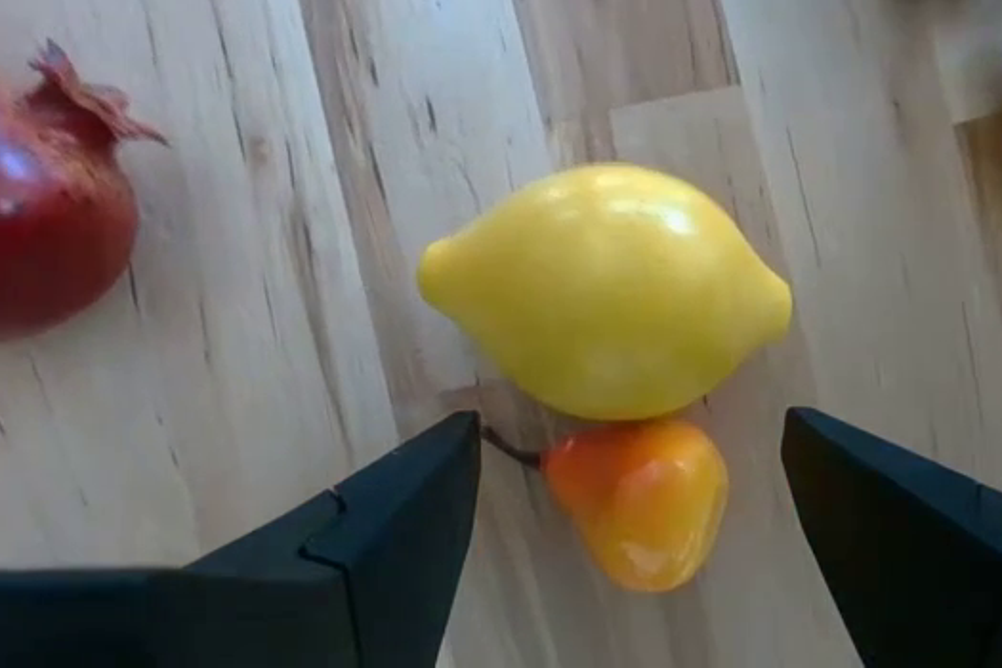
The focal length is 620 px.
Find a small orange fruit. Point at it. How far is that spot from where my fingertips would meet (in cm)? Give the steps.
Where the fingertips would meet: at (644, 430), depth ~ 10.9 cm
Small orange fruit: at (634, 497), depth ~ 10.8 cm
Forward = object depth - fingertip depth = 10.8 - 10.9 = -0.1 cm
Right of the fingertips ~ -0.2 cm
Down from the fingertips ~ 1.2 cm
Total distance = sqrt(forward**2 + right**2 + down**2) = sqrt((-0.1)**2 + (-0.2)**2 + 1.2**2) = 1.2 cm
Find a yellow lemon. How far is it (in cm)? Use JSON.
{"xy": [604, 292], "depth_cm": 9.8}
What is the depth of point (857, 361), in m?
0.136
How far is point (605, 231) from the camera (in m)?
0.100
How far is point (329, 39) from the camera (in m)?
0.131
